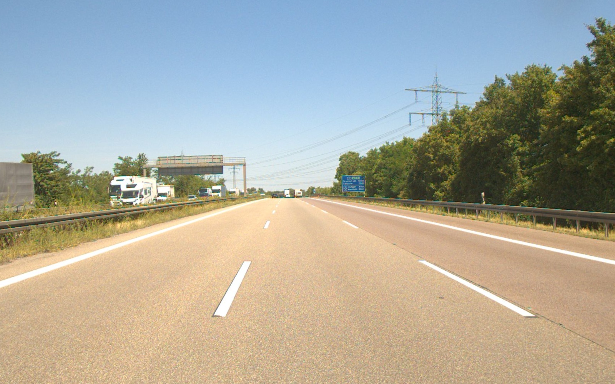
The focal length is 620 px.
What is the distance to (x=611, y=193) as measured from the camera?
86.1 ft

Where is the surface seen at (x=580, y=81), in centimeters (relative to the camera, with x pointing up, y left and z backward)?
(470, -1225, -2771)

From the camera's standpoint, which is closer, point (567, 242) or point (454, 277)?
point (454, 277)

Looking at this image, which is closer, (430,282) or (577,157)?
(430,282)

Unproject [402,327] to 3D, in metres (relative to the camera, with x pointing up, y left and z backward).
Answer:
(-1.45, -1.07, -6.96)

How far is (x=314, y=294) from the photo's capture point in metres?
9.12

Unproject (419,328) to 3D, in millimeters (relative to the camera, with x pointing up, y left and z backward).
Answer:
(-1439, -1236, -6894)

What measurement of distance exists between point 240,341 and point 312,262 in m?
6.88

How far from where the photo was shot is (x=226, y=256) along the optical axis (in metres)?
14.6

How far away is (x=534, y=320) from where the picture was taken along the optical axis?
23.6 ft

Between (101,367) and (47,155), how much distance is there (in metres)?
79.9

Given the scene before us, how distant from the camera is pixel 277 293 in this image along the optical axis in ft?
30.5

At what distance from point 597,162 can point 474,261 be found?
15.3 meters

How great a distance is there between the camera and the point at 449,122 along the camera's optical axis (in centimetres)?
5949

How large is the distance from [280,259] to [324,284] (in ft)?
13.1

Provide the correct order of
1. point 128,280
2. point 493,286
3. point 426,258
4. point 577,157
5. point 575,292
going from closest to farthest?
point 575,292 < point 493,286 < point 128,280 < point 426,258 < point 577,157

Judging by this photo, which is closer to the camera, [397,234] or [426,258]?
[426,258]

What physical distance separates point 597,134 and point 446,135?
34224 millimetres

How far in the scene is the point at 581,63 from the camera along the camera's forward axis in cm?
2728

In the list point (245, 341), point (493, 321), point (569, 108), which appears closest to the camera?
point (245, 341)

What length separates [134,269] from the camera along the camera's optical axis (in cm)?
1226

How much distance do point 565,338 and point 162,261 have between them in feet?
30.5

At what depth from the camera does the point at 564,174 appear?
30.0m
